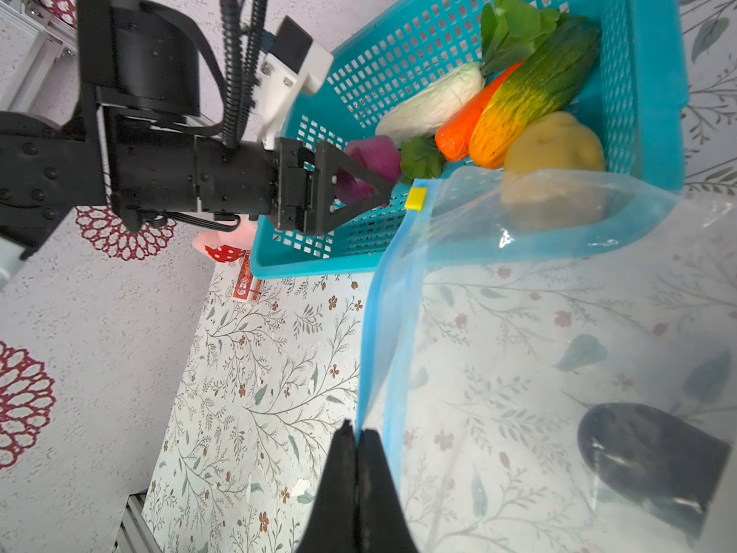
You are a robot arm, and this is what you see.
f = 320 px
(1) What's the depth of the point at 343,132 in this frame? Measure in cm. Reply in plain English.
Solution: From the lens, the point at 343,132 is about 44.6 centimetres away.
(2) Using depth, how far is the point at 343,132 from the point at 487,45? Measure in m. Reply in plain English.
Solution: distance from the point at 343,132 to the point at 487,45 is roughly 0.214 metres
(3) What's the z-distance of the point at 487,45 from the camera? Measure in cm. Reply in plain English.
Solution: The distance between the lens and the point at 487,45 is 28.7 centimetres.
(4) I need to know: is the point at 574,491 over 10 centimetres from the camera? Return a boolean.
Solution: true
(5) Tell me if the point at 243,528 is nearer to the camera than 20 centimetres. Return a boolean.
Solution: false
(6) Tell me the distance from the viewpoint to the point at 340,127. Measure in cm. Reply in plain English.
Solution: From the viewpoint of this photo, the point at 340,127 is 44.1 centimetres away.
